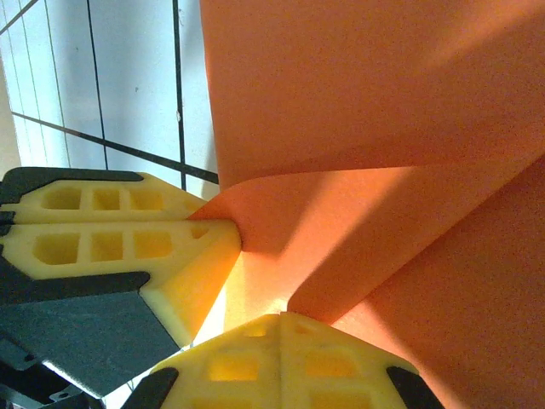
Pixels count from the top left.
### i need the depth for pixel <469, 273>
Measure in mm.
about 65 mm

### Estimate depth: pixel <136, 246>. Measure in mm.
about 95 mm

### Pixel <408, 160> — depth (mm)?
about 70 mm

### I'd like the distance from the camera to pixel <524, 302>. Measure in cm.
about 5.9 cm

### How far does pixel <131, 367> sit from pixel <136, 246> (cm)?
about 3.8 cm

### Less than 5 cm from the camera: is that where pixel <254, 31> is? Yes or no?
no

